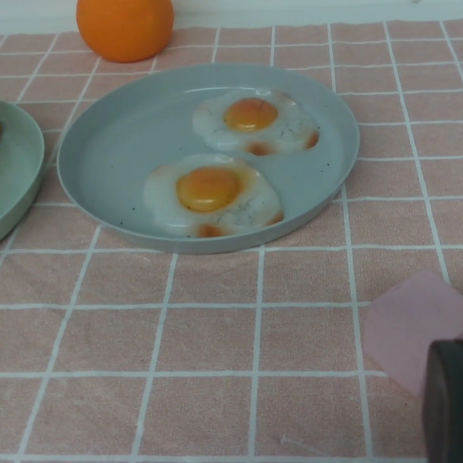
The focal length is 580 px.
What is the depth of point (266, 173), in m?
0.368
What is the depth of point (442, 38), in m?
0.486
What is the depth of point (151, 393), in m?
0.261
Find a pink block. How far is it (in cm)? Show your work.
Pixel: (421, 312)
Edges: (380, 366), (456, 290)
Size in pixels = sqrt((456 - 380)^2 + (366 - 290)^2) = 107 px
Physical size: about 4.7 cm
Distance from the camera = focal length * physical size / size in pixels = 580 * 4.7 / 107 = 25.5 cm
